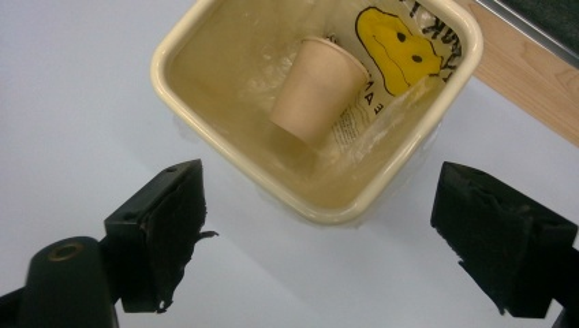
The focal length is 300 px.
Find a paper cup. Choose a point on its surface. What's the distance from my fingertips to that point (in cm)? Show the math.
Where the fingertips would meet: at (312, 181), depth ≈ 11.2 cm
Paper cup: at (327, 78), depth ≈ 25.2 cm
Ahead = object depth - fingertip depth = 25.2 - 11.2 = 14.0 cm
Right of the fingertips ≈ 2.3 cm
Down from the fingertips ≈ -7.9 cm
Straight-line distance = √(ahead² + right² + down²) = √(14.0² + 2.3² + (-7.9)²) = 16.2 cm
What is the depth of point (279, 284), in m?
0.29
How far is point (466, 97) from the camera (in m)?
0.32
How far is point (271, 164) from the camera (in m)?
0.30
